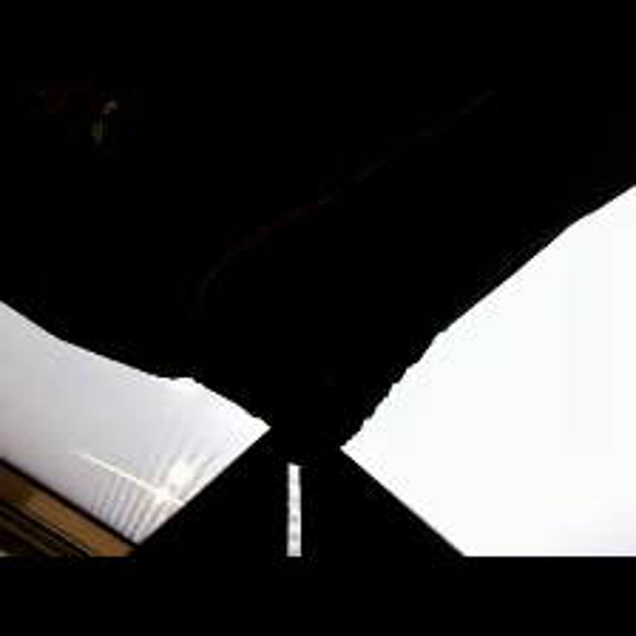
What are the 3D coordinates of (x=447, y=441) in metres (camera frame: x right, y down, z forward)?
(0.061, 0.031, 0.232)

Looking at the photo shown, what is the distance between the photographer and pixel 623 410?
21.3 centimetres

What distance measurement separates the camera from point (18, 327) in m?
0.261

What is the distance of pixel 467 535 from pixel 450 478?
25 millimetres

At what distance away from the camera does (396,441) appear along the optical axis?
23.7 cm

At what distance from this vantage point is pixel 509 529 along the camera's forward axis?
0.237 metres

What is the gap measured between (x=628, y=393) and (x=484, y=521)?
67mm

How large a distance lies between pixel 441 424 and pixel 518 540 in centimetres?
5.3

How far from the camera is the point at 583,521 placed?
227mm

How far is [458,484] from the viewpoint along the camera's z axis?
9.29 inches

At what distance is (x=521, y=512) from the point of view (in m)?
0.233

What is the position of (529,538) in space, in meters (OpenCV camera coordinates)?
(0.092, 0.067, 0.236)

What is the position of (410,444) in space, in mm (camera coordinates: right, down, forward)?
(49, 33, 236)

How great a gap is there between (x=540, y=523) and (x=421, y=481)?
4.4 cm

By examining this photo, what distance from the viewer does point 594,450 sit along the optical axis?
0.219 meters

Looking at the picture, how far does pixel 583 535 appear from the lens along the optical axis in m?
0.229

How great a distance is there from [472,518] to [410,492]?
2.4 centimetres
